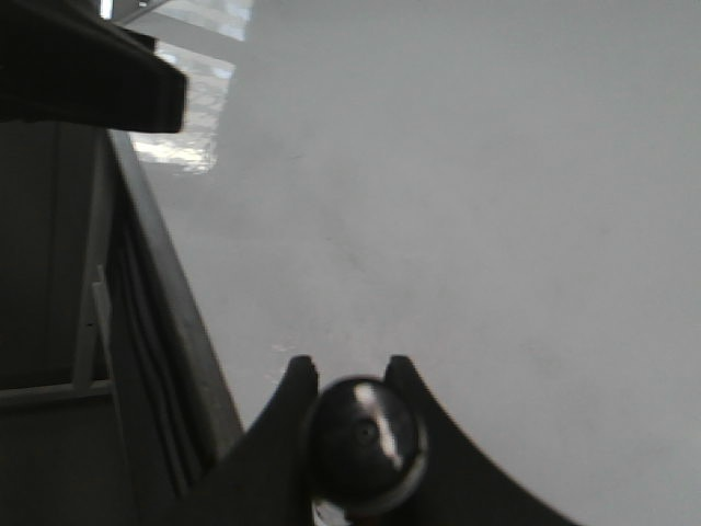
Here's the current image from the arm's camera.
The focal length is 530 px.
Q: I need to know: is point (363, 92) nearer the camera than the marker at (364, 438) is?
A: no
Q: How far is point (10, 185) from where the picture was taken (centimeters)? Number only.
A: 88.8
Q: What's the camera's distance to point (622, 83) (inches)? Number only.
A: 14.8
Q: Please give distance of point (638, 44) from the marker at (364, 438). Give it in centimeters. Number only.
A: 41.6
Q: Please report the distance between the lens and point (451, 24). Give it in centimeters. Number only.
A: 48.5
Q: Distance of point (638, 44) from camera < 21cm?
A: no
